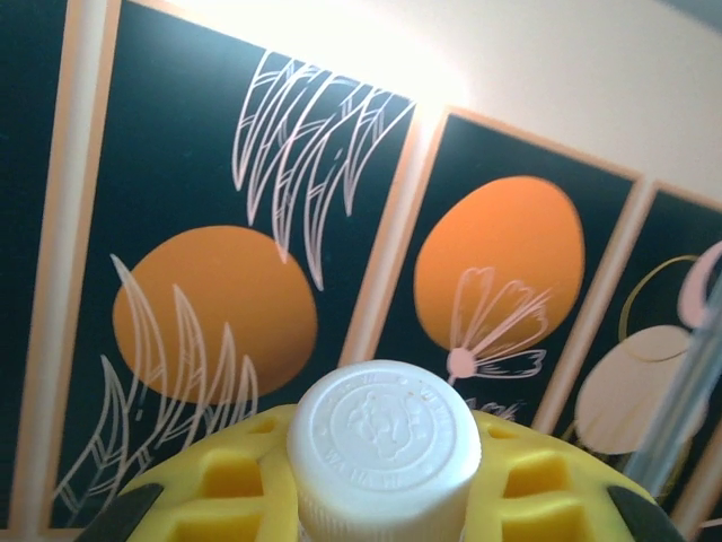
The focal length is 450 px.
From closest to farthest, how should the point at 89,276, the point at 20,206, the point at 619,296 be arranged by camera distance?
1. the point at 20,206
2. the point at 89,276
3. the point at 619,296

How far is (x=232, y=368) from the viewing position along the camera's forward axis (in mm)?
547

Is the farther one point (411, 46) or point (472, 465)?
point (411, 46)

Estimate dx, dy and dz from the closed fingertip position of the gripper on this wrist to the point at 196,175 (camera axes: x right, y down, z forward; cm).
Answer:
(-17.2, -13.7, 37.5)

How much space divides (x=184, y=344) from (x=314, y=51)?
35.7cm

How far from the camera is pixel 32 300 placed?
1.522 feet

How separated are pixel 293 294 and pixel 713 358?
70.8 cm

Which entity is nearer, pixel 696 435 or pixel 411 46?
pixel 411 46

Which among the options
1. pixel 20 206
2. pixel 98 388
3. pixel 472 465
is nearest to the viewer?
pixel 472 465

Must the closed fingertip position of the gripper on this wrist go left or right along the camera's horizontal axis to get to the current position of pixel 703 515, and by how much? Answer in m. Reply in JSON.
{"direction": "right", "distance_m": 0.042}

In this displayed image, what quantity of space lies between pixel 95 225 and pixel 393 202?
32.5 cm

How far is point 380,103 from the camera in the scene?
1.627 feet

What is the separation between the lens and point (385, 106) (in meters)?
0.499

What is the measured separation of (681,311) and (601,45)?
450mm

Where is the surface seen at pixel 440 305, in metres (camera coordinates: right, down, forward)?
(0.109, 0.043, 0.599)

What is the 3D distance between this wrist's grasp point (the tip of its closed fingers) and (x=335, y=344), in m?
0.486

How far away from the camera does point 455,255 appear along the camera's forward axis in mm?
581

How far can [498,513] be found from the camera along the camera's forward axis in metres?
0.070

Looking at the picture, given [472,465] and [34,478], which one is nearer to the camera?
[472,465]

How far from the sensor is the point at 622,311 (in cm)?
68.9

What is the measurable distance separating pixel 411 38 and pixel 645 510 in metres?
0.512

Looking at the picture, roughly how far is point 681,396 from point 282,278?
724 millimetres

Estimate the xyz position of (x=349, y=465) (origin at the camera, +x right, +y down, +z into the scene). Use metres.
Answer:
(-0.002, 0.033, 0.076)

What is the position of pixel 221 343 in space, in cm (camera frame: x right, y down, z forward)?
(-16.4, 8.4, 53.4)

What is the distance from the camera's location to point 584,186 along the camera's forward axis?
1.969 ft

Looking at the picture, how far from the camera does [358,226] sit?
534 mm

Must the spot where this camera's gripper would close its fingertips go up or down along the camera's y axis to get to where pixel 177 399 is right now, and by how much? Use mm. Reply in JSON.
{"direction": "down", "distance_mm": 119}
